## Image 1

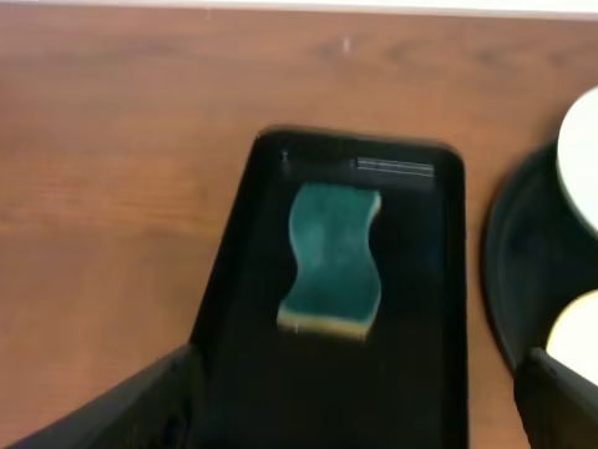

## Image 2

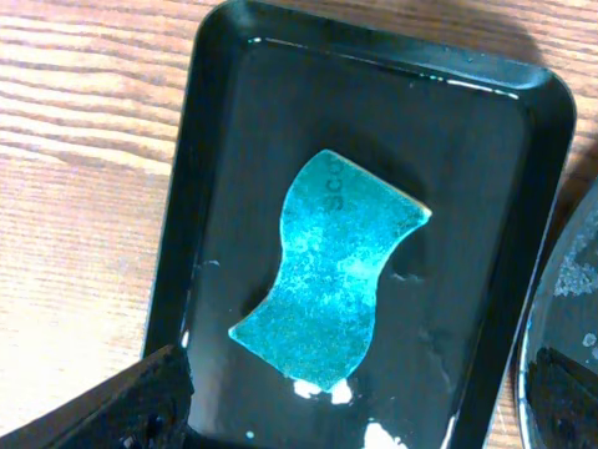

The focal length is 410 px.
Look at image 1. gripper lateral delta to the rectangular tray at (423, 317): right: 5 centimetres
